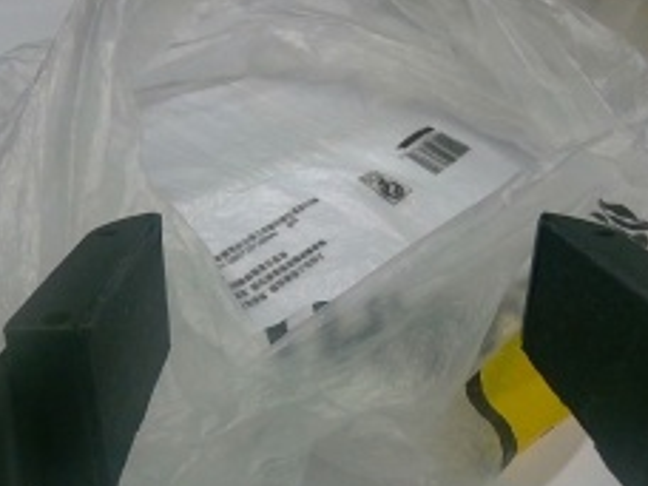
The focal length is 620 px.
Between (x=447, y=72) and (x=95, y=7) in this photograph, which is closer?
(x=95, y=7)

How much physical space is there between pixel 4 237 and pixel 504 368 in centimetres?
15.4

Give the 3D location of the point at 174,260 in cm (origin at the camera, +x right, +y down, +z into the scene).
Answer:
(-4.2, 0.5, 17.4)

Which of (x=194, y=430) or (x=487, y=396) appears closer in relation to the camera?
(x=194, y=430)

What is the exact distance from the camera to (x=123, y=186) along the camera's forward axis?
7.43 inches

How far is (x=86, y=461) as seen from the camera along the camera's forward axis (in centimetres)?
7.7

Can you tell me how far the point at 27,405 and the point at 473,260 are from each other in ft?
0.51

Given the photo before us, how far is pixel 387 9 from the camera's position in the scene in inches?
13.45

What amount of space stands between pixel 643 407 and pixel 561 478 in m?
0.14

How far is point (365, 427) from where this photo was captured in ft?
0.52

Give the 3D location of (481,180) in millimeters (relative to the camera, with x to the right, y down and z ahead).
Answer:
(80, -31, 317)

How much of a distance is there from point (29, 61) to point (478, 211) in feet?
0.62

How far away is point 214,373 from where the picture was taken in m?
0.15

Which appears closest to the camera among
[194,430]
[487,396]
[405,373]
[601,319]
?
[601,319]

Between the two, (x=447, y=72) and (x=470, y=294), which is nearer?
(x=470, y=294)

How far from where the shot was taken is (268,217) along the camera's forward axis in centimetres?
26.7

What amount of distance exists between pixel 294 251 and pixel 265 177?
4.8 cm

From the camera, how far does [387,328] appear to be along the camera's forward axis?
171 mm

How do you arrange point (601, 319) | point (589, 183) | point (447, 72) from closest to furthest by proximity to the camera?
point (601, 319), point (589, 183), point (447, 72)

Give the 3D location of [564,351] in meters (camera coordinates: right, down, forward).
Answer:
(0.038, 0.017, 0.098)

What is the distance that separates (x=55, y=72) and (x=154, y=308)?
0.12 metres

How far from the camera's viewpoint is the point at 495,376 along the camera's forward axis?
19.2 centimetres

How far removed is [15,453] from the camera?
61 millimetres
